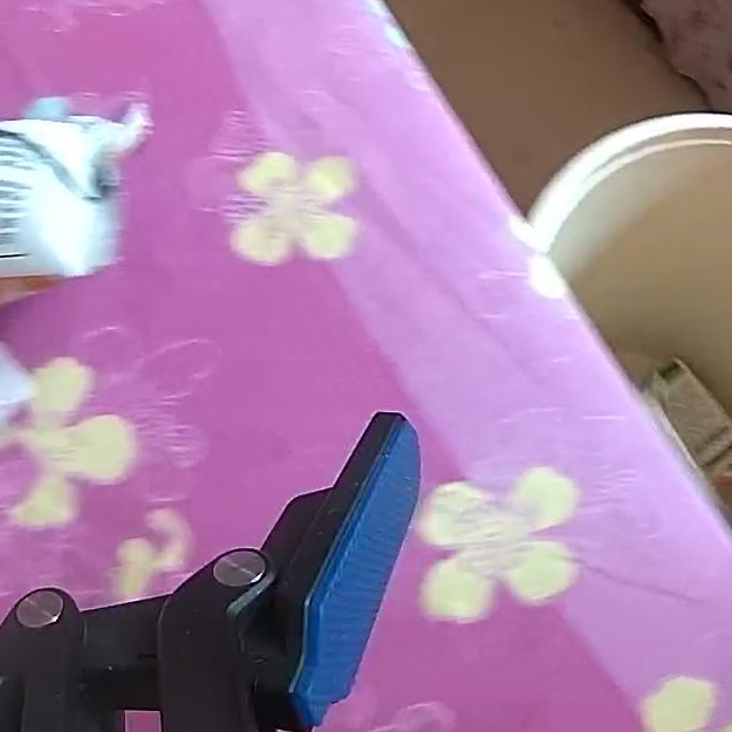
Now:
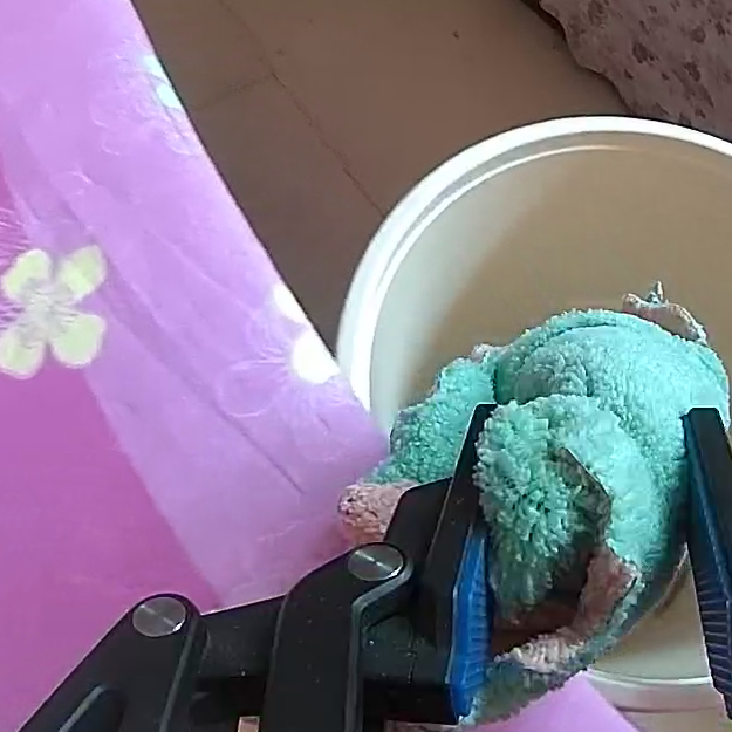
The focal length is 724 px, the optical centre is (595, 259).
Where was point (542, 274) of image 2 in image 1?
[656, 253]
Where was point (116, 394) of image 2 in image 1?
[365, 288]
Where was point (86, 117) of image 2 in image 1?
[319, 44]
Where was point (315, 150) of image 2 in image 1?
hidden
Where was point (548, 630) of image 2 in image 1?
moved
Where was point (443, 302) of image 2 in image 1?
[571, 266]
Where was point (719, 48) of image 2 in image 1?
out of view
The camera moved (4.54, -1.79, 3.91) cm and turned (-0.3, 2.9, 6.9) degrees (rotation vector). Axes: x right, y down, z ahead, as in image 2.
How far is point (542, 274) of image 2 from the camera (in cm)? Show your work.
Same point in image 1: (656, 253)
Lens distortion: small
Without the rotation = (656, 253) rotated by (0.3, -2.9, -6.9) degrees = (618, 244)
Disparity in x = 618 - 542 = 76 px
Pixels from centre = 618 - 595 = 23 px
Depth = (focal length · move right - pixels from centre · move ahead) / disparity = (724 · 4.54 - 23 · 3.91) / 76 = (3286.96 - 89.93) / 76 = 3197.03 / 76 = 42.1 cm
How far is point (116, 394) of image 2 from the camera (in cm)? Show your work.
Same point in image 1: (365, 288)
Lens distortion: too large to triangulate
Depth ≈ 14.2 cm
